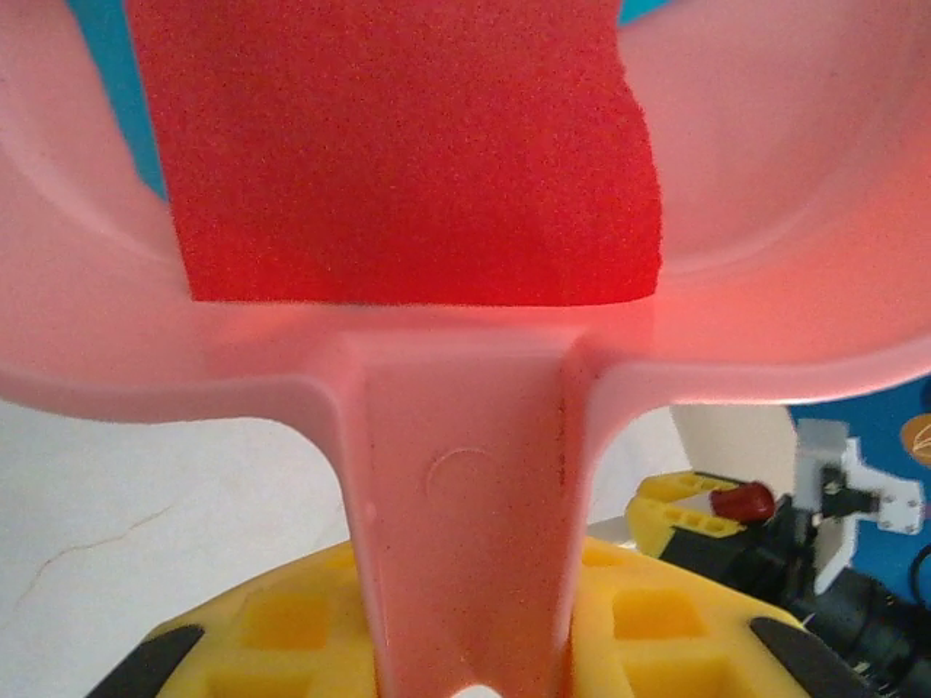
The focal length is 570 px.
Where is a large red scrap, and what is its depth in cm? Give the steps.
Location: (409, 146)
Opposite edges: (133, 152), (650, 152)
Size in the image = 650 - 133 = 517 px
Real size: about 6.9 cm
Depth = focal length * real size / size in the image = 570 * 6.9 / 517 = 7.6 cm
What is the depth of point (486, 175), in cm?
7.3
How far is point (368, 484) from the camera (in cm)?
6.4
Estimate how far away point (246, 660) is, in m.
0.06
